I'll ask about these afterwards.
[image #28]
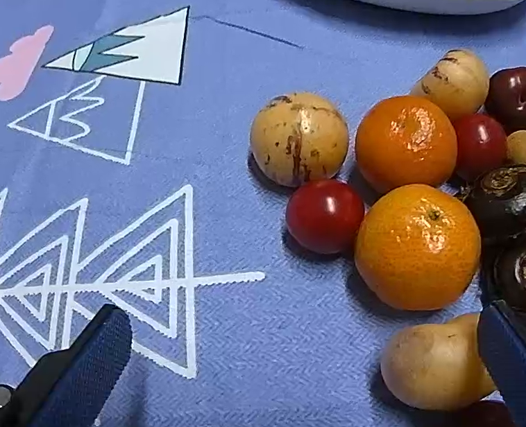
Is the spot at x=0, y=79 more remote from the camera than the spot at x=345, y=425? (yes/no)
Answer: yes
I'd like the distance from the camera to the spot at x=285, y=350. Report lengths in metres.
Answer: around 0.156 meters
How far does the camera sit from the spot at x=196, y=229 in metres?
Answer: around 0.187 meters
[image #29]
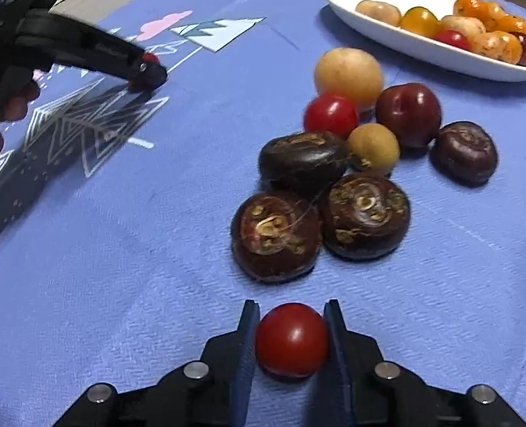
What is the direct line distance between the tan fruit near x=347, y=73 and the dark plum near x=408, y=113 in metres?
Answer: around 0.042 meters
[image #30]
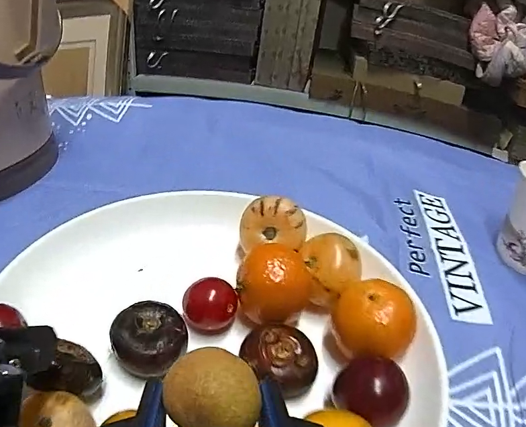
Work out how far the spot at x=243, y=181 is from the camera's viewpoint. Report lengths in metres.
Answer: around 0.382 meters
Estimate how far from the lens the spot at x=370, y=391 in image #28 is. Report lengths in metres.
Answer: around 0.145 meters
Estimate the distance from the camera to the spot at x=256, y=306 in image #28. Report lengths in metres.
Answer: around 0.167 meters
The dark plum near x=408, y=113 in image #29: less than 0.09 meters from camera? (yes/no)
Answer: no
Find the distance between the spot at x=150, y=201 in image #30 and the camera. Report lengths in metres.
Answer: around 0.286 meters
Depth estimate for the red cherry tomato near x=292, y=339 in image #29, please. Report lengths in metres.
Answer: around 0.099 meters
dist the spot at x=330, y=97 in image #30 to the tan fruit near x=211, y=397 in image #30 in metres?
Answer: around 1.238 meters
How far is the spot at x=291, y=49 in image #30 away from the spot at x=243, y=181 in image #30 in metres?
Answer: around 0.963 meters
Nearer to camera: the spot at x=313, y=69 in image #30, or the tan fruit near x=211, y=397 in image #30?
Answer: the tan fruit near x=211, y=397 in image #30
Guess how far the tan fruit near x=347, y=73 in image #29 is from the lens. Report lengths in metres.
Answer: around 0.167 meters
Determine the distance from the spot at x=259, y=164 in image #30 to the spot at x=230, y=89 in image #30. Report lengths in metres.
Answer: around 0.947 meters
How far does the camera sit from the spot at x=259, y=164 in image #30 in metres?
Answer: around 0.407 meters
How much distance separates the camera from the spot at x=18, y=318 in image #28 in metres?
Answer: around 0.165 meters
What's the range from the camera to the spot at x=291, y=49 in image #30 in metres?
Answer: around 1.208 meters
